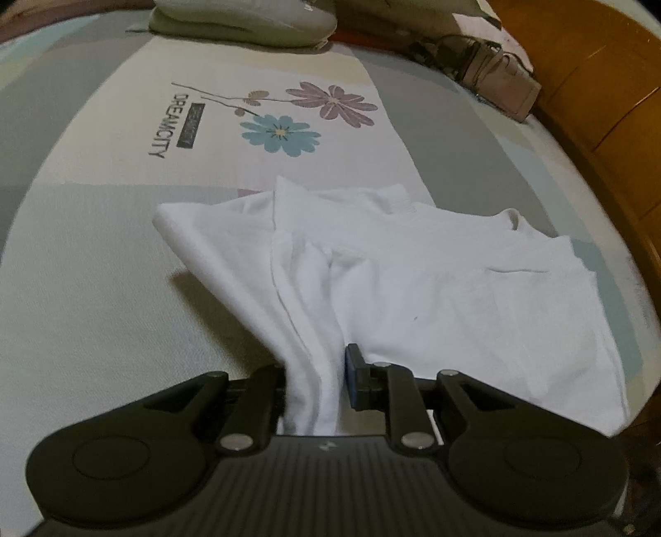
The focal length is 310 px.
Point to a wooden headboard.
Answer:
[598,103]

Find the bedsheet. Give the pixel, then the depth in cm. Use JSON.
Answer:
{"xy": [269, 132], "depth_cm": 25.0}

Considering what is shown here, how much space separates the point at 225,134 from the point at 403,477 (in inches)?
10.35

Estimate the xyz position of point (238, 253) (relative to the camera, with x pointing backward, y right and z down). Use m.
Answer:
(-0.135, -0.040, -0.011)

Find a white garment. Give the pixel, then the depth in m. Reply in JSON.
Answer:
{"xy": [434, 281], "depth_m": 0.193}

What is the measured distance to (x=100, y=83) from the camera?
0.719 ft

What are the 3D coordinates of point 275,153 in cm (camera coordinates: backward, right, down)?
(-23.6, -4.3, -10.3)

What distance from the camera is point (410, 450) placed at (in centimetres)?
5.7

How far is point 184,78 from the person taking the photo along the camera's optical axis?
10.25 inches

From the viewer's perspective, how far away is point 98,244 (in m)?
0.146

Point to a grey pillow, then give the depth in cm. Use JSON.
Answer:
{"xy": [244, 22], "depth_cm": 31.1}

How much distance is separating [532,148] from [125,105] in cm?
71.2

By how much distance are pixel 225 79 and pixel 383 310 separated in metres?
0.304

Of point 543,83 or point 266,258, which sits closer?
point 266,258

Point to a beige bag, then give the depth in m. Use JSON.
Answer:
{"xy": [495, 78], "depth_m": 0.536}

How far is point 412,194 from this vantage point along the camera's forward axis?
0.861ft

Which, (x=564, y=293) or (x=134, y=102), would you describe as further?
(x=564, y=293)

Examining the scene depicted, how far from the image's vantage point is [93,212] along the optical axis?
15.3cm

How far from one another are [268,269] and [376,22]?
70.6 centimetres

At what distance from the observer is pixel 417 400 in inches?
3.11

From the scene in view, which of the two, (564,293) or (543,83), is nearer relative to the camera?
(564,293)

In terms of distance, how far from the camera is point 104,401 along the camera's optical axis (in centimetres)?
11.1
